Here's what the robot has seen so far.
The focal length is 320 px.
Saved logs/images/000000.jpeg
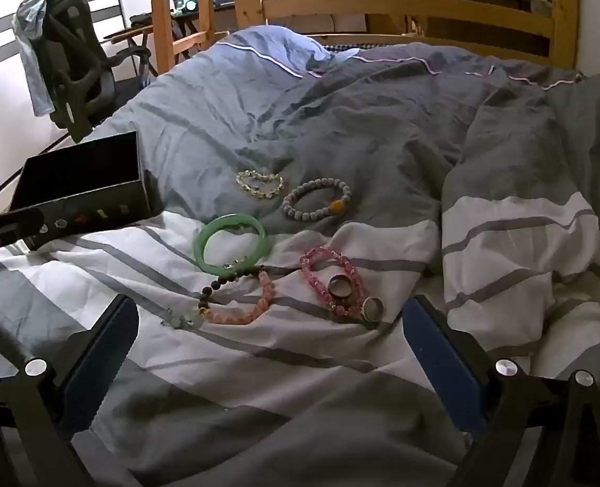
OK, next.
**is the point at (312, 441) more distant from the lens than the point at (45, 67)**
No.

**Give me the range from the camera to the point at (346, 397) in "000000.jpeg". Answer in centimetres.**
18 centimeters.

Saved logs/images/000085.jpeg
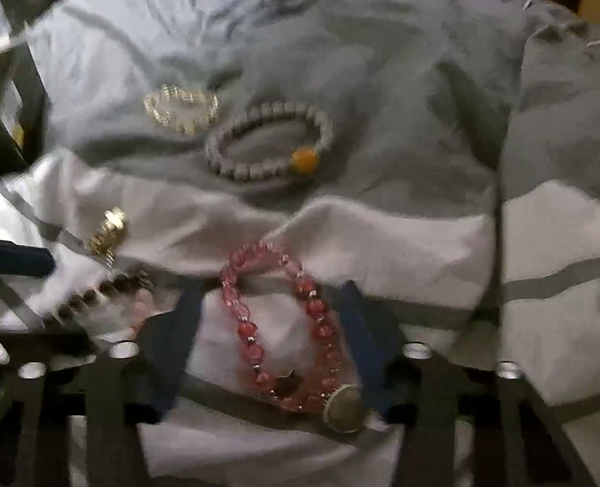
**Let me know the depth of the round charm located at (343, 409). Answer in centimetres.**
11 centimeters.

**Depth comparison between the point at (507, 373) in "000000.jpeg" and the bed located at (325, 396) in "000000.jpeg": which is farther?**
The bed located at (325, 396) in "000000.jpeg".

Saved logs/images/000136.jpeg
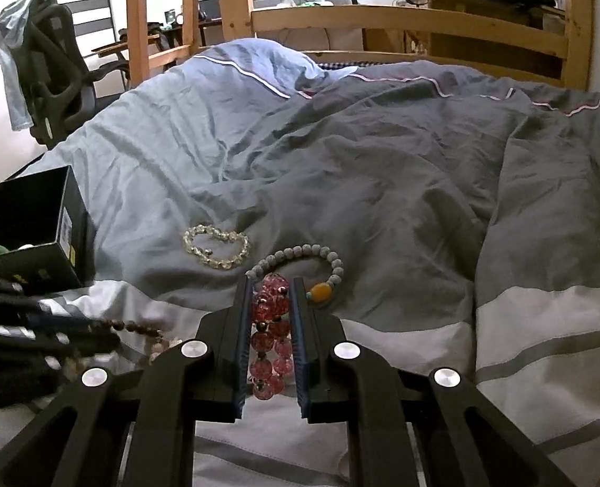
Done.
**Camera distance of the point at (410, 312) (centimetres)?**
20 centimeters.

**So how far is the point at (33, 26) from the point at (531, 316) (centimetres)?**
165 centimeters.

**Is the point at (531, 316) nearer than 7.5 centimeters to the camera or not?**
No.

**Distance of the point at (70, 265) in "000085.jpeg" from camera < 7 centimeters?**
No.

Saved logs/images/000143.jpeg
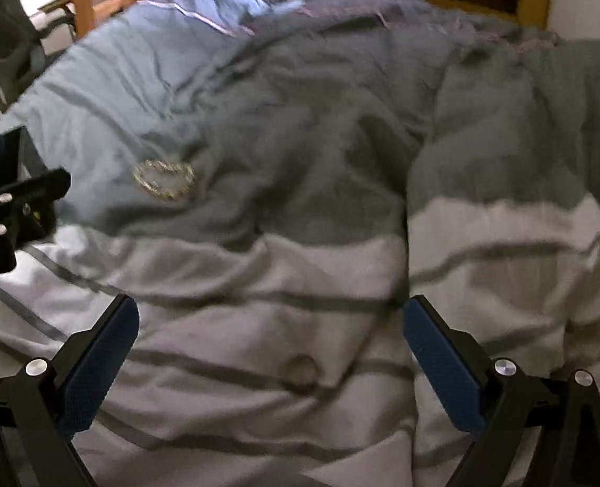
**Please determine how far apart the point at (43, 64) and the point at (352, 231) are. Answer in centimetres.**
153 centimeters.

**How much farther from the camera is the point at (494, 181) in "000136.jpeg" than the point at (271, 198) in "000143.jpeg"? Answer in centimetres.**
5 centimeters.

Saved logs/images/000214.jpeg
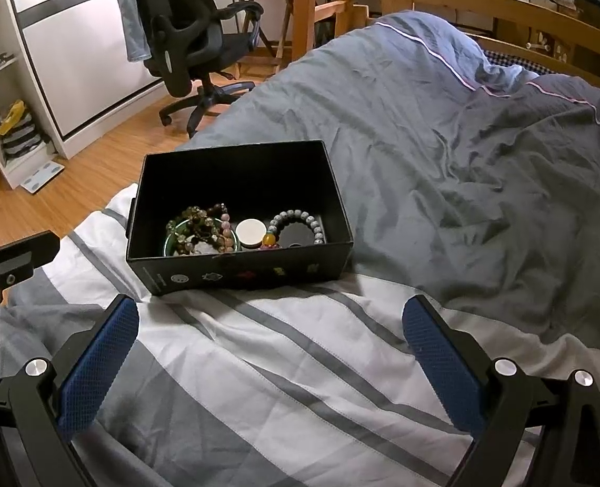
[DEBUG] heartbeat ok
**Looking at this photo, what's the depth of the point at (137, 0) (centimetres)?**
95 centimeters.

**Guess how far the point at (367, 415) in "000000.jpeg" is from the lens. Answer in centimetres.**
17 centimeters.

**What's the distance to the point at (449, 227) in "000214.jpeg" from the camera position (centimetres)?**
31 centimeters.

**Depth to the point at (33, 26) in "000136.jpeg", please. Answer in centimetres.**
77 centimeters.

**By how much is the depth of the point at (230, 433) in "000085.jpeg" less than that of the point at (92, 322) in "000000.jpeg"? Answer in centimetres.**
14 centimeters.

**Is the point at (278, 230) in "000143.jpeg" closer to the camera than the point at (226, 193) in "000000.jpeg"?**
Yes.

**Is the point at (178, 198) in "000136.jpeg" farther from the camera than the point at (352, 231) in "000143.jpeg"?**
Yes.

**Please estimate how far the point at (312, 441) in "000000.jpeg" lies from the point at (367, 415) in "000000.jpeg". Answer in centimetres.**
4 centimeters.

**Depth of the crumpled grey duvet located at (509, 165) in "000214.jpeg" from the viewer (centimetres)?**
35 centimeters.

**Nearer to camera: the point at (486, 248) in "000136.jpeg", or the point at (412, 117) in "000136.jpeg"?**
The point at (486, 248) in "000136.jpeg".

